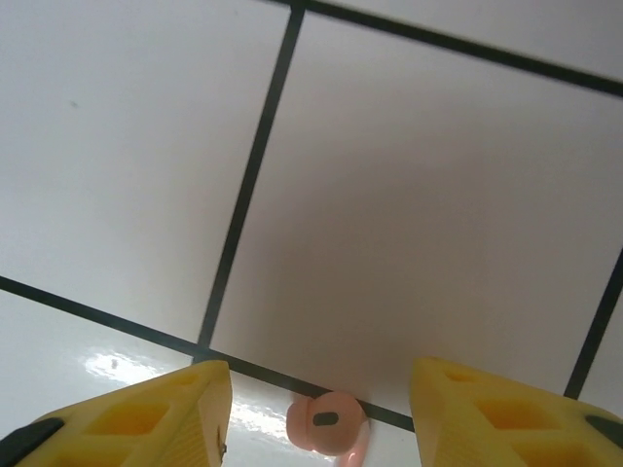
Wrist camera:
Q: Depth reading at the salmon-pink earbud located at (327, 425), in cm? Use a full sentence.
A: Relative to the camera, the salmon-pink earbud located at (327, 425) sits at a depth of 10.1 centimeters.
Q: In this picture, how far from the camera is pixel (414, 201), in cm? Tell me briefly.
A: Pixel (414, 201) sits 10.2 centimeters from the camera.
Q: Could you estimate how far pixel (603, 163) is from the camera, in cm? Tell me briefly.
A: Pixel (603, 163) appears at a camera distance of 9.6 centimeters.
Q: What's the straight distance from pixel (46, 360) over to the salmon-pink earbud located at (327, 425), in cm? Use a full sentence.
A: The Euclidean distance from pixel (46, 360) to the salmon-pink earbud located at (327, 425) measures 8.7 centimeters.
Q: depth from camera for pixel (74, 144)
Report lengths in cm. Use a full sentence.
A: In this image, the depth of pixel (74, 144) is roughly 10.9 centimeters.
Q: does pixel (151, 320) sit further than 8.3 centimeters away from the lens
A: yep
